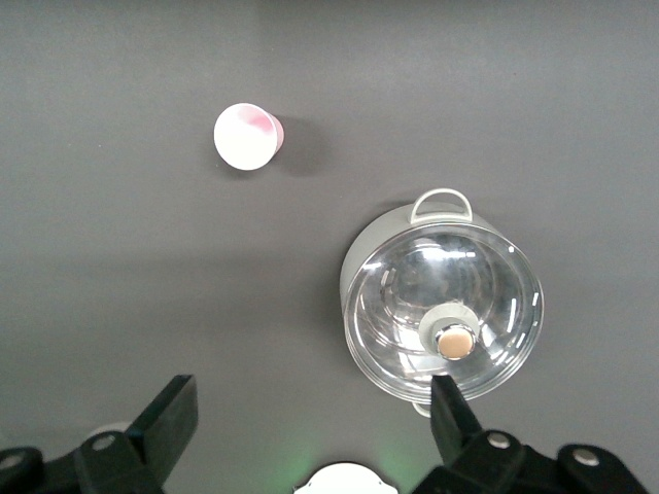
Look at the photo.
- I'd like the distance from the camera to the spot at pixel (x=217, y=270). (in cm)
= 59.9
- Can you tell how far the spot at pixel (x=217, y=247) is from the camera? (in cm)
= 58.9
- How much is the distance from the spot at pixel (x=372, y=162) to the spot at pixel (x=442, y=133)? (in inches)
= 4.0
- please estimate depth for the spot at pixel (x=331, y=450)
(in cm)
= 68.8
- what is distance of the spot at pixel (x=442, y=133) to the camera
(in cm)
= 54.1
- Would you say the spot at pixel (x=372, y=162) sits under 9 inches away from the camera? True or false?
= false
